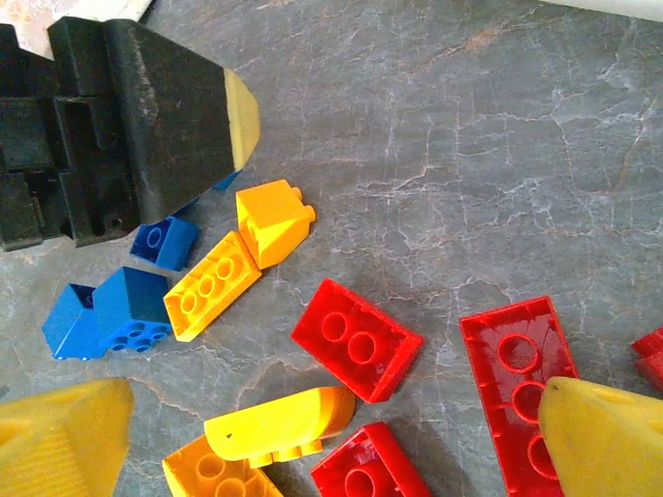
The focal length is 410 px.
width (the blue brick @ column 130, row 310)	4.1 cm.
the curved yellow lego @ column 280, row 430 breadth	2.7 cm.
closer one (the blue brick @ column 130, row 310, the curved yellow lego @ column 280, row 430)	The curved yellow lego.
